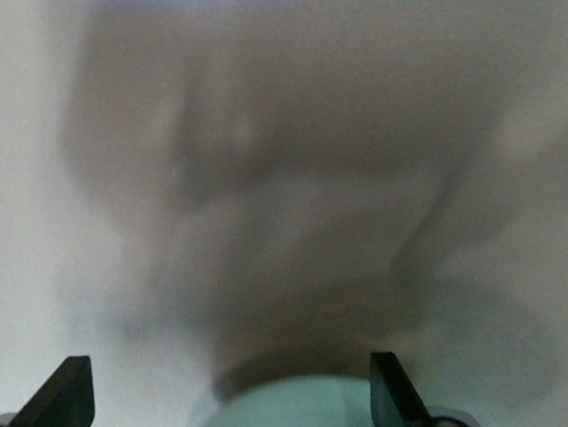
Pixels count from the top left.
The estimated depth of the surface at (170, 195) from the camera is 150 mm.
Of the two, the surface at (466, 383) and the surface at (264, 108), the farther is the surface at (466, 383).
The distance from the camera to the surface at (276, 106) is 132 mm.
Between the surface at (108, 410) and the surface at (490, 201), the nearer to the camera turns out to be the surface at (490, 201).
The surface at (198, 194) has a depth from the camera of 149 mm.
